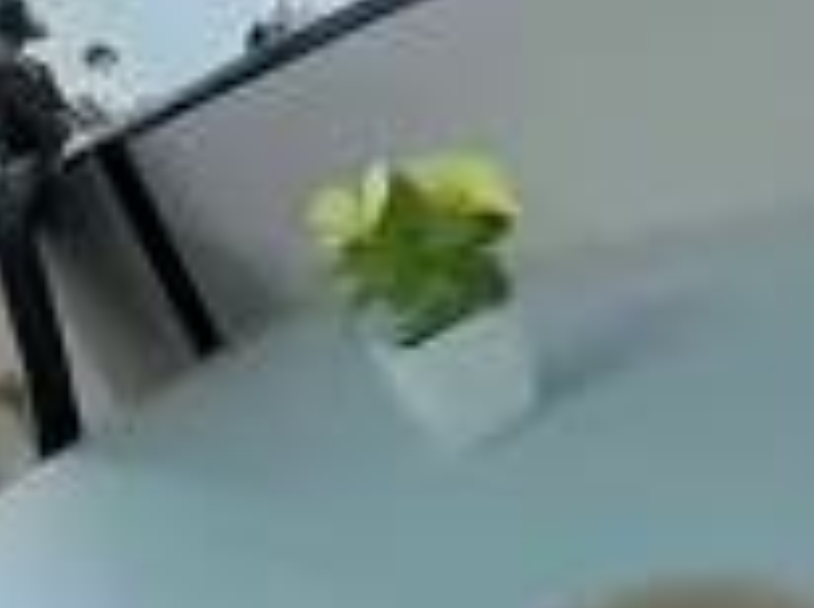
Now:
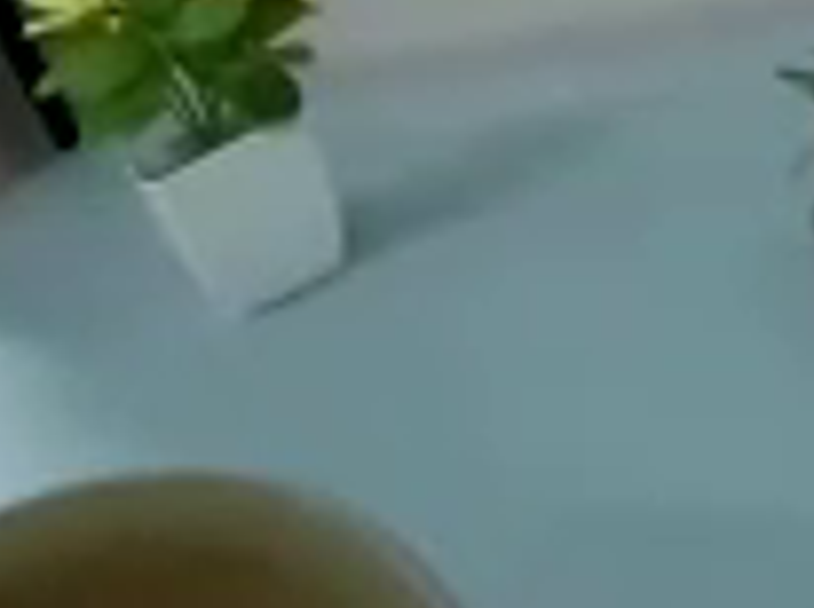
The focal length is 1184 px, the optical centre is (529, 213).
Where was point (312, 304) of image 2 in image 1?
[521, 436]
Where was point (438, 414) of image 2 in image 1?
[646, 488]
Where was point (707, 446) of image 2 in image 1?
out of view
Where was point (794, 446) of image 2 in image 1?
out of view
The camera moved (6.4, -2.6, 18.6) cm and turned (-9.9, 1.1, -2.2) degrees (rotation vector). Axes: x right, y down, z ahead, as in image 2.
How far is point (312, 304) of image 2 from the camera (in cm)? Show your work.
Same point in image 1: (521, 436)
Lens distortion: small
Corrected for the turn = (521, 436) rotated by (9.9, -1.1, 2.2) degrees = (494, 228)
Shift in x = 494 − 312 = 182 px
Pixels from centre = 494 − 529 = -35 px
Depth = (focal length × move right − pixels from centre × move ahead) / shift = (1184 × 6.4 − (-35) × 18.6) / 182 = (7577.6 − (-651)) / 182 = 8228.6 / 182 = 45.2 cm
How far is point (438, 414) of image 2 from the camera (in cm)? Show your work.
Same point in image 1: (646, 488)
Lens distortion: small
Corrected for the turn = (646, 488) rotated by (9.9, -1.1, 2.2) degrees = (614, 282)
Shift in x = 614 − 438 = 176 px
Pixels from centre = 614 − 529 = 85 px
Depth = (focal length × move right − pixels from centre × move ahead) / shift = (1184 × 6.4 − 85 × 18.6) / 176 = (7577.6 − 1581) / 176 = 5996.6 / 176 = 34.1 cm
